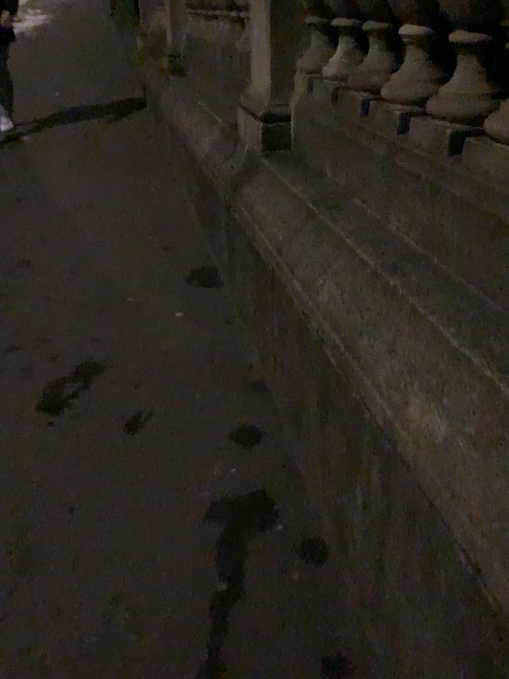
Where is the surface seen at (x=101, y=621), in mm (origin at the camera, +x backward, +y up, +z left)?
(-1532, -628, 340)

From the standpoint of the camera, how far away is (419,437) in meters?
1.08

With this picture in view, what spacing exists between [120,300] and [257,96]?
3.42 feet

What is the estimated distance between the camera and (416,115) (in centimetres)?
155

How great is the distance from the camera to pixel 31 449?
6.77 ft

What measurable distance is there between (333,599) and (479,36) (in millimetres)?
1220

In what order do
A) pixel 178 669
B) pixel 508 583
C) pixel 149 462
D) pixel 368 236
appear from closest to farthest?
pixel 508 583, pixel 178 669, pixel 368 236, pixel 149 462

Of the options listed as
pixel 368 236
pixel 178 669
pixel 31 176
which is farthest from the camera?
pixel 31 176

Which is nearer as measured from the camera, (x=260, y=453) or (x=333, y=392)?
(x=333, y=392)

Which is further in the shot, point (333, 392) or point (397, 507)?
point (333, 392)

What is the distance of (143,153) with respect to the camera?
4.75 m

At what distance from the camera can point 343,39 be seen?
201 cm

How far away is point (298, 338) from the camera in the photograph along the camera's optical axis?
1714 millimetres

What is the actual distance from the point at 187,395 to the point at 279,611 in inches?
35.3

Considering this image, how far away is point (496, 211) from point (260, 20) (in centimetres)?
151

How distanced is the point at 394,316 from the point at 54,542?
106 cm

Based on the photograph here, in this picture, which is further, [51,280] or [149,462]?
[51,280]

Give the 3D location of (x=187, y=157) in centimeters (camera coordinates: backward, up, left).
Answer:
(-392, 107, 39)

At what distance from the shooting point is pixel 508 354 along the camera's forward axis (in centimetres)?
105

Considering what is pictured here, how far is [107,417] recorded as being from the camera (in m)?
2.18

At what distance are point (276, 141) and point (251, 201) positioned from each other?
254mm

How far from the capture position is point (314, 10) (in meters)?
2.14

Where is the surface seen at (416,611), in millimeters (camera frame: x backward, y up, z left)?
(-1132, -451, -268)
